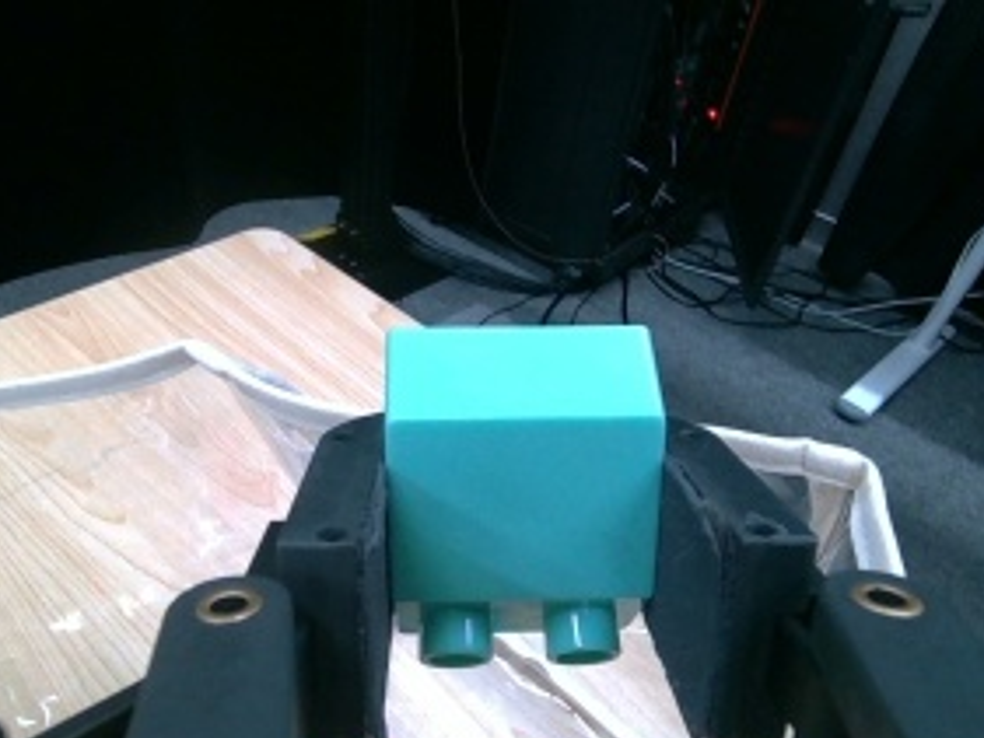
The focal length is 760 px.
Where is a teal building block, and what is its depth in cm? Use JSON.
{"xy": [527, 421], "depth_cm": 8.9}
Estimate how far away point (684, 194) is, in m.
1.904
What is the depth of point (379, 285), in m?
1.725
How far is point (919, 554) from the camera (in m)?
1.309
